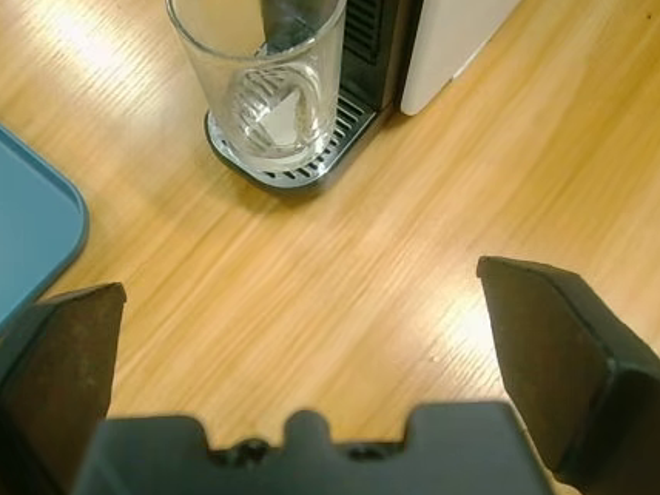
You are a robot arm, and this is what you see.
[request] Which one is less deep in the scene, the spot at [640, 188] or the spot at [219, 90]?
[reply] the spot at [219, 90]
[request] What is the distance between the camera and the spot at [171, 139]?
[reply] 29.8 cm
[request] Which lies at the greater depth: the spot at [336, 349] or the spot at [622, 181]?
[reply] the spot at [622, 181]
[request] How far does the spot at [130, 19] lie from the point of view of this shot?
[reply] 33.5 cm
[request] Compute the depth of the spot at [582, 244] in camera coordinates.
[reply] 27.2 cm
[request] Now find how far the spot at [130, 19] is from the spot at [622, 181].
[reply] 33.5 cm
